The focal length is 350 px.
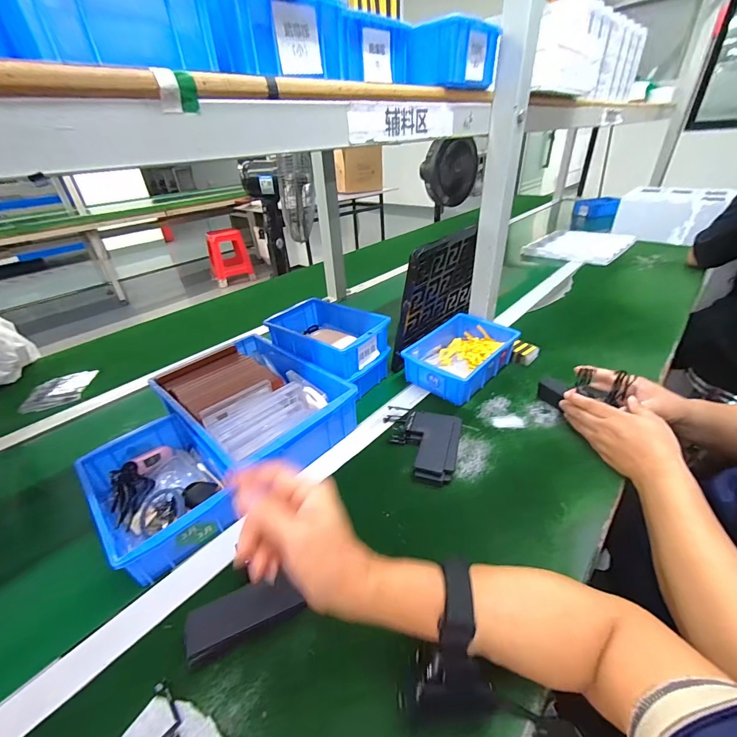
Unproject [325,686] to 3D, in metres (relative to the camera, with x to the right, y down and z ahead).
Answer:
(-0.036, 0.269, 0.296)

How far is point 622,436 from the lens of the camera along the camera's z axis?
0.442m

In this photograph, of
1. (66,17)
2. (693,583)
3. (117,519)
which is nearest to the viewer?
(66,17)

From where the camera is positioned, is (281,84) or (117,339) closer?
(281,84)

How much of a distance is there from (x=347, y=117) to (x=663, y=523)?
1.790 ft

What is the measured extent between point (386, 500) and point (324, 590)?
205mm

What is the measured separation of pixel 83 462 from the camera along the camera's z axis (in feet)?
1.476

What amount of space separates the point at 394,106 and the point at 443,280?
310 millimetres

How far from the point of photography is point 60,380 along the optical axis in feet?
2.337

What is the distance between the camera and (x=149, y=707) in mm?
292

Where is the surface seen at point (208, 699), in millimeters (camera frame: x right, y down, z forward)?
(-135, 279, 295)

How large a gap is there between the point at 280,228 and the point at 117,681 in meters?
1.331

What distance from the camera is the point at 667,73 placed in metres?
1.858

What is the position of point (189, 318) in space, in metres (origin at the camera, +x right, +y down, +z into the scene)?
(-0.547, -0.152, 1.070)

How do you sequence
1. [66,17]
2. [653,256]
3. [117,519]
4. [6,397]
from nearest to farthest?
[66,17], [117,519], [6,397], [653,256]

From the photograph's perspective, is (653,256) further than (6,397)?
Yes

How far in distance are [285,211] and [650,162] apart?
6.685ft

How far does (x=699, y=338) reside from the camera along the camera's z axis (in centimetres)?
117.0

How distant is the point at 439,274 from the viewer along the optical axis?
2.068 feet

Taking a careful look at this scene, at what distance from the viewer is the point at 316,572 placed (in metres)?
0.248

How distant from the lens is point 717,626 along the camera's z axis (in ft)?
0.997

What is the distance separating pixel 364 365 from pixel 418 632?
1.294 feet

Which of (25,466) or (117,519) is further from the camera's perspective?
(25,466)
